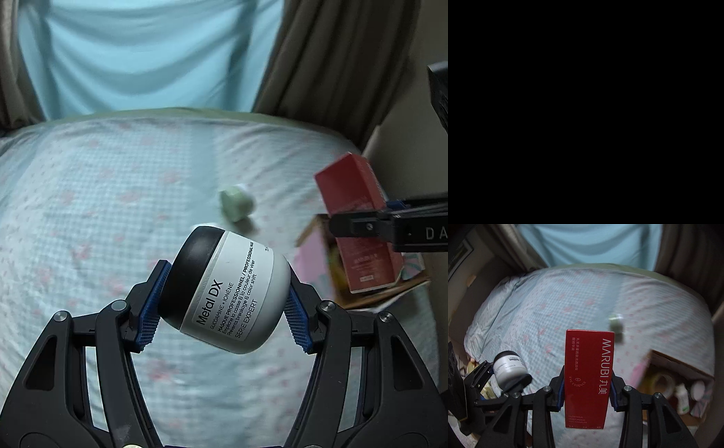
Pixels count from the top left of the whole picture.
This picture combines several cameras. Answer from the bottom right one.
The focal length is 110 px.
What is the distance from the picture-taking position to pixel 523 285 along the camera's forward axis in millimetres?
717

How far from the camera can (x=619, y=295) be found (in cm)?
42.8

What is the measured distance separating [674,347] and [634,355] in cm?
16.9

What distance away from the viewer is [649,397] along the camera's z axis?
2.60 inches

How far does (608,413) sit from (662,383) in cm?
20.4

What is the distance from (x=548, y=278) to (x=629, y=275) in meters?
0.533

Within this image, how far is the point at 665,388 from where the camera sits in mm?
245

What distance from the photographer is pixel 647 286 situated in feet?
1.319

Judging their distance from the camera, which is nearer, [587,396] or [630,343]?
[587,396]

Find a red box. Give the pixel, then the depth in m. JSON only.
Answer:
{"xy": [589, 379], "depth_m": 0.085}

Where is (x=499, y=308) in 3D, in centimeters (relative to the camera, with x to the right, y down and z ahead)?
(-79.3, -29.3, 70.2)

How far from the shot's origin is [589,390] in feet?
0.277

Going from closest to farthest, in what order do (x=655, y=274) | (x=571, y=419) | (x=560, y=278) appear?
1. (x=571, y=419)
2. (x=655, y=274)
3. (x=560, y=278)

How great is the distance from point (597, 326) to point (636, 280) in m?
0.326

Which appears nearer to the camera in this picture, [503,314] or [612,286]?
[612,286]

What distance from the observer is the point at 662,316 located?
0.339 m

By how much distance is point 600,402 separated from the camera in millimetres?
83

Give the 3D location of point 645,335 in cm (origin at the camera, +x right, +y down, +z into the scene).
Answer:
(21.6, -1.6, 33.9)
